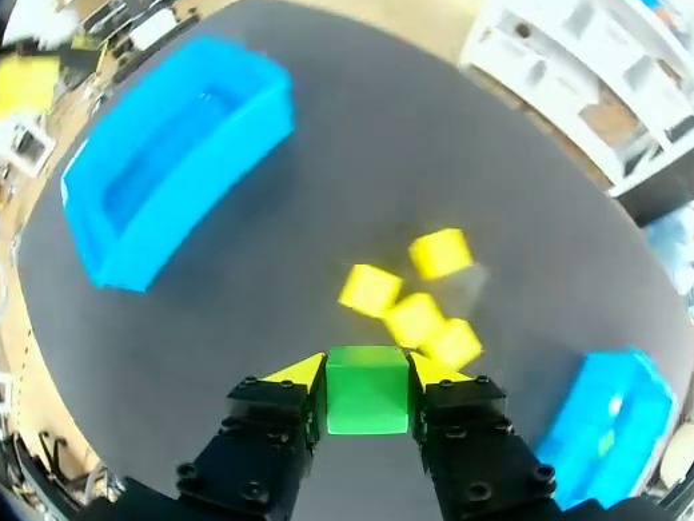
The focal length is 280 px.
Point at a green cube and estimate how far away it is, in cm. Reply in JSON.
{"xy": [366, 377], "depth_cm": 9.7}
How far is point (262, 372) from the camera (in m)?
0.199
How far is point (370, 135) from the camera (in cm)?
25.6
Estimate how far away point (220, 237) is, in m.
0.220
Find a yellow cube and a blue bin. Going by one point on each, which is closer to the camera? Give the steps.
Yellow cube: pixel (370, 291), depth ≈ 19.3 cm
Blue bin: pixel (198, 123), depth ≈ 24.6 cm
Depths: 19.3 < 24.6
Closer to the camera: yellow cube
